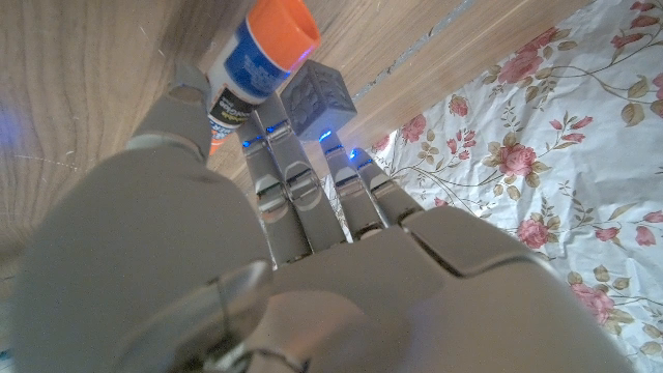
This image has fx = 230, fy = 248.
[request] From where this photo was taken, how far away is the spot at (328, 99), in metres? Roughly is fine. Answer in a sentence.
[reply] The depth is 0.23 m.
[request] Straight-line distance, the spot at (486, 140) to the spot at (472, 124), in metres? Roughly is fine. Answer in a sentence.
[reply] I get 0.04 m.
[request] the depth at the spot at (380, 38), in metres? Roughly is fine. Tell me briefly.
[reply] Roughly 0.25 m from the viewpoint.
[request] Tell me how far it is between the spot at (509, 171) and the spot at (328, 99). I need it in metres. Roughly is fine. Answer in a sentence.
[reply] They're about 0.39 m apart.
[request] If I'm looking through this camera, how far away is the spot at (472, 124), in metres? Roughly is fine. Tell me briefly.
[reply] 0.47 m, roughly.
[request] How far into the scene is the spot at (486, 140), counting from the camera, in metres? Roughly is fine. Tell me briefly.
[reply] Around 0.45 m.
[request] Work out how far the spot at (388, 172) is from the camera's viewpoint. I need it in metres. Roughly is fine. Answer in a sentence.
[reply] The camera is 0.60 m from the spot at (388, 172).
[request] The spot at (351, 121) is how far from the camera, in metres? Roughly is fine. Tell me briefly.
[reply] Roughly 0.42 m from the viewpoint.
